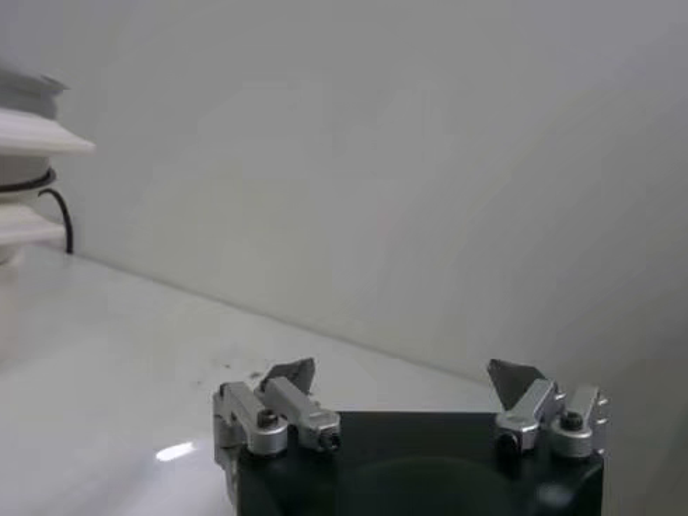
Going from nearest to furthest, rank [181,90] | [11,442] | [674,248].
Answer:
[11,442] → [674,248] → [181,90]

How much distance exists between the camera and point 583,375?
563 mm

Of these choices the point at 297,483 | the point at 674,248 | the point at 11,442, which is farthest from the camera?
the point at 674,248

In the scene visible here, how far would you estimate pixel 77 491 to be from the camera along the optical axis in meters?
0.291

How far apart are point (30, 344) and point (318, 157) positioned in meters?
0.350

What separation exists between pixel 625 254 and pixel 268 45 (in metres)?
0.499

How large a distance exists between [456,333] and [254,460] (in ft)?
1.567

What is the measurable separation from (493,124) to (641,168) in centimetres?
17.8

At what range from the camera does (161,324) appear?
52.6cm

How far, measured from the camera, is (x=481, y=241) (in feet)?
1.831

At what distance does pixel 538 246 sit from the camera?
545mm

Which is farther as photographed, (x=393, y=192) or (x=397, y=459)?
(x=393, y=192)

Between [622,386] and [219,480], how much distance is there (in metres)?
0.506

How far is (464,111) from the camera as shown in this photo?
53.3cm

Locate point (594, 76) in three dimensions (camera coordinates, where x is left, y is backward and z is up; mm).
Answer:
(-284, -494, 205)

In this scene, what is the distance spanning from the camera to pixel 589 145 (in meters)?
0.510

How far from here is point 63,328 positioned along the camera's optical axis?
46.4 centimetres

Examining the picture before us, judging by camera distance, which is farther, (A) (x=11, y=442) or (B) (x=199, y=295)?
(B) (x=199, y=295)

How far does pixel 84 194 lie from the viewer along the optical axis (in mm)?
634

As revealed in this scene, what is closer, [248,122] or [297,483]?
[297,483]

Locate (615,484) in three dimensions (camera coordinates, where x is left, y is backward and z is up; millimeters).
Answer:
(-364, -579, -303)

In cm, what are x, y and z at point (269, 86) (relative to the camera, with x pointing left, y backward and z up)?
(8.9, -57.0, 21.0)

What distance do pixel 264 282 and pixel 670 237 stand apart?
50.5cm
